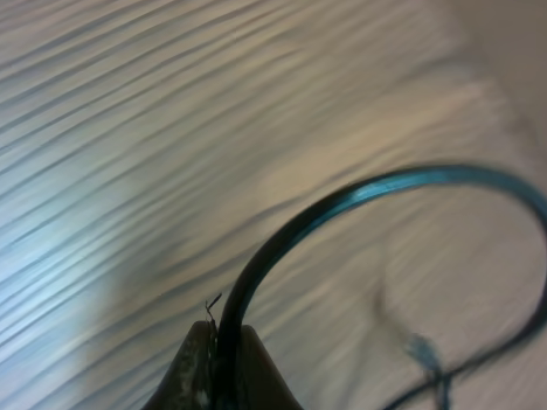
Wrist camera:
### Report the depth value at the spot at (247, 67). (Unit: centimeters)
21.1

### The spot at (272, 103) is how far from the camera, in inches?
8.4

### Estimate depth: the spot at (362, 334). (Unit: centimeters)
21.8

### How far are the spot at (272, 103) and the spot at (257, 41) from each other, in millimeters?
37

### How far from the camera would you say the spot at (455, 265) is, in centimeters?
25.1

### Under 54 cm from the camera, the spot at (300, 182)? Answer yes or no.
yes

